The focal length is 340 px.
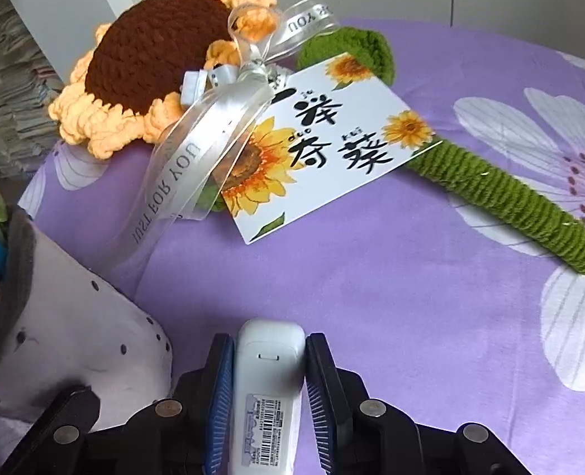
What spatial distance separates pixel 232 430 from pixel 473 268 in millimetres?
129

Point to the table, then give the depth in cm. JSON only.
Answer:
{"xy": [439, 292], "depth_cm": 14.7}

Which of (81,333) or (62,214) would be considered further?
(62,214)

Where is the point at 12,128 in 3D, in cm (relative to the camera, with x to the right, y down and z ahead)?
(-97.7, -40.8, 87.5)

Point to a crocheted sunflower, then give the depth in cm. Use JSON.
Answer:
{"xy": [155, 51], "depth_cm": 19.3}

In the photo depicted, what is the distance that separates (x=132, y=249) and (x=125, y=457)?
144 mm

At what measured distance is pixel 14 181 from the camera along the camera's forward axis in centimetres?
114.9

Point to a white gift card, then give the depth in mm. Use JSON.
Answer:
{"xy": [327, 147], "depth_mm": 166}

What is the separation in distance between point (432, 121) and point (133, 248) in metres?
0.200

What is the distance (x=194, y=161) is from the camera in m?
0.152

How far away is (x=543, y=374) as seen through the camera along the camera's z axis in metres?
0.117

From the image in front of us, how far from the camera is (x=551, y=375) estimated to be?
0.379ft

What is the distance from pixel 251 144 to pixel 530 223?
0.486 feet

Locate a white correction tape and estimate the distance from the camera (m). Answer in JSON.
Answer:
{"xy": [265, 408], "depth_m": 0.108}

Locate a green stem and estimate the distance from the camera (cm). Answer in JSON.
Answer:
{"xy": [512, 202], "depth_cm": 14.3}

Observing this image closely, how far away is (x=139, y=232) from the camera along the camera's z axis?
0.574 ft

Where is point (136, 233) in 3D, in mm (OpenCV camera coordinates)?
(-86, -3, 177)

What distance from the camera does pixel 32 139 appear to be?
0.913 metres

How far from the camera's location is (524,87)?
213 mm

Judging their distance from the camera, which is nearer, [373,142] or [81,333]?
[81,333]

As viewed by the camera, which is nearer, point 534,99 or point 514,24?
point 534,99

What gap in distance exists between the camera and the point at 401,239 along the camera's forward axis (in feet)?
0.538
